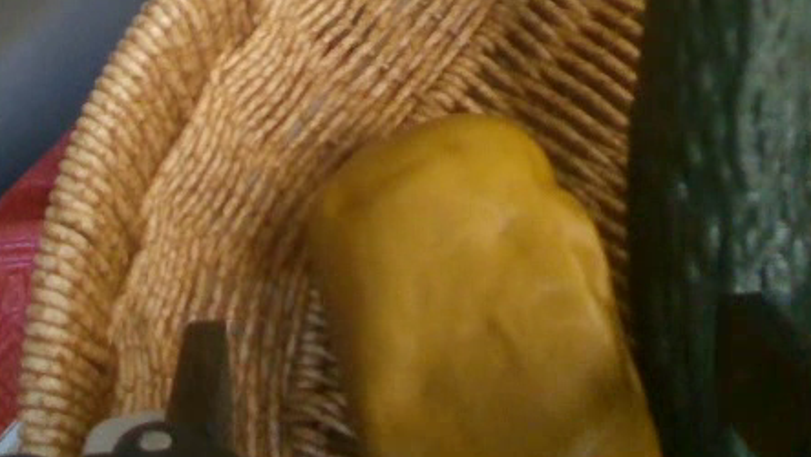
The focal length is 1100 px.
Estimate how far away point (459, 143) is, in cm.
22.3
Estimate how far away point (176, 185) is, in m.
0.23
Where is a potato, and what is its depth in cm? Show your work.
Pixel: (484, 313)
Opposite edges: (341, 371), (613, 294)
Size in pixels = √((613 - 341)² + (371 - 294)²) = 283 px
Physical size ≈ 5.4 cm
Distance = focal length × physical size / size in pixels = 1100 × 5.4 / 283 = 21.0 cm
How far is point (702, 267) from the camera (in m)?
0.21
